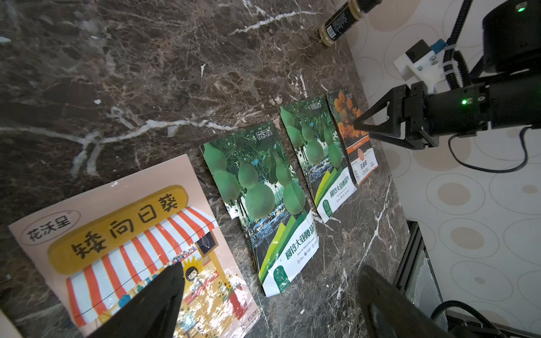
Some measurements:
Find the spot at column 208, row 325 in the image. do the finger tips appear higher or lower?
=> higher
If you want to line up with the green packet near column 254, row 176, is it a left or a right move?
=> left
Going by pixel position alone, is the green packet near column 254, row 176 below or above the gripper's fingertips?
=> above
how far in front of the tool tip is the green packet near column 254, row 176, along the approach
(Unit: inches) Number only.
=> 5.1
